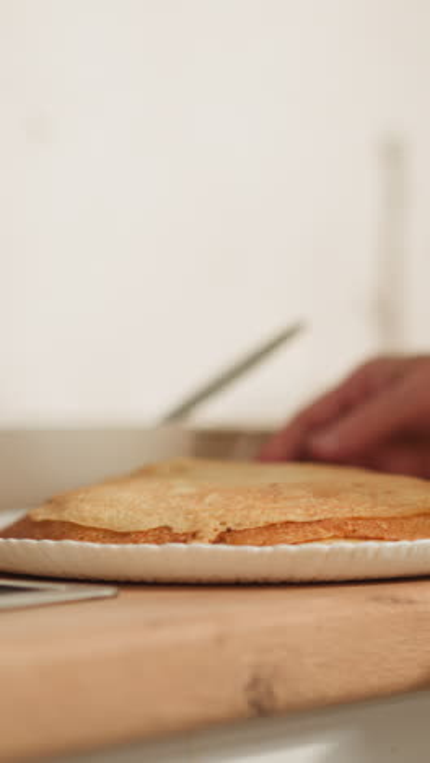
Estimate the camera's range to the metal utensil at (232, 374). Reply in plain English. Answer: Seen from the camera, the metal utensil at (232, 374) lies at a depth of 725 mm.
